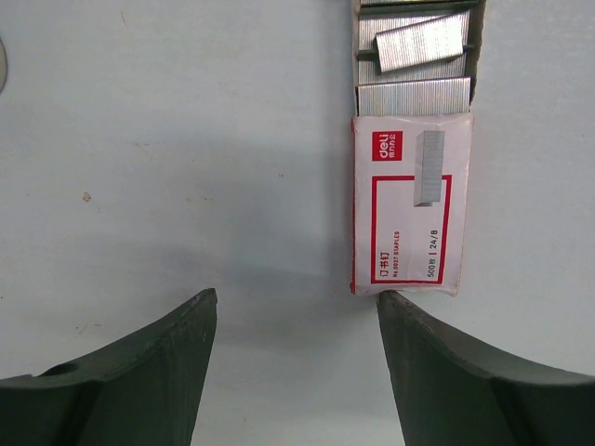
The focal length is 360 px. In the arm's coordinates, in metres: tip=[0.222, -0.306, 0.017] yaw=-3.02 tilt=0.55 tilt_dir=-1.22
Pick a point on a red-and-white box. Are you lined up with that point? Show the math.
Red-and-white box: at (412, 204)
Going straight down, the gripper lands at: (297, 264)
Offset right in the image ≈ 0.042 m
Offset up in the image ≈ 0.031 m
Image right, in the arm's axes = (cos(yaw), sin(yaw)) = (cos(-3.02), sin(-3.02)) = (-0.993, -0.121)
Image up, in the arm's axes = (-sin(yaw), cos(yaw)) = (0.121, -0.993)
Move = offset right × image right + offset up × image up = 0.042 × (-0.993, -0.121) + 0.031 × (0.121, -0.993) = (-0.038, -0.036) m
Target = tip + move = (0.222, -0.306) + (-0.038, -0.036) = (0.184, -0.342) m
Length of the move = √((-0.038)² + (-0.036)²) = 0.052 m
Lined up (within 0.02 m)? 0.052 ≥ 0.02, so no
